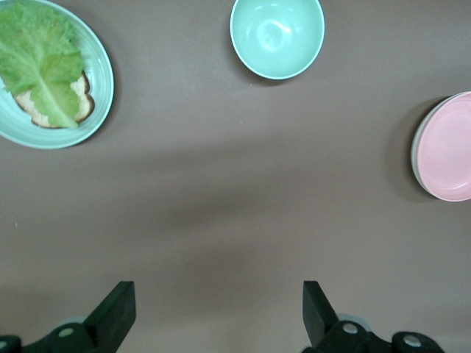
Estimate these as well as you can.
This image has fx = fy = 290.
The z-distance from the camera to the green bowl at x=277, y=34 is 0.437 m.
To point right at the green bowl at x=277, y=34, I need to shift 0.070 m right and 0.261 m up.
